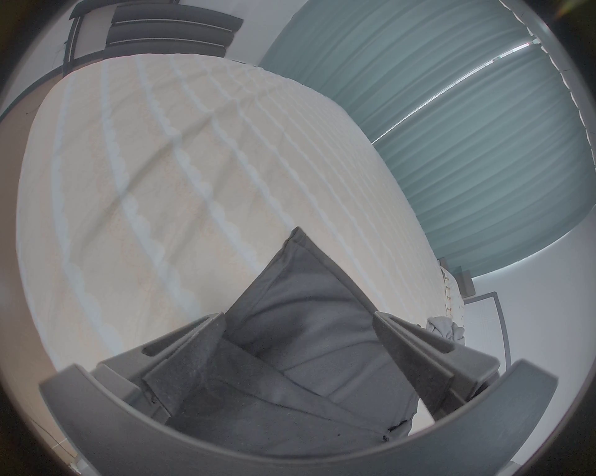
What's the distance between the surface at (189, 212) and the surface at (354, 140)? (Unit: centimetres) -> I'd say 76.2 centimetres.
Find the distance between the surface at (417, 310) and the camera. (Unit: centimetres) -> The depth is 42.7 centimetres.
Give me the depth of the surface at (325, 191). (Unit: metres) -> Depth: 0.309 metres.
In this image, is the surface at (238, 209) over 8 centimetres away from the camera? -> Yes.
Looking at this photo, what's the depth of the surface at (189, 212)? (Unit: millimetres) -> That's 146 millimetres.
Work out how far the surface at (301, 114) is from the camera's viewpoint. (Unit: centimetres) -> Roughly 40.9 centimetres.
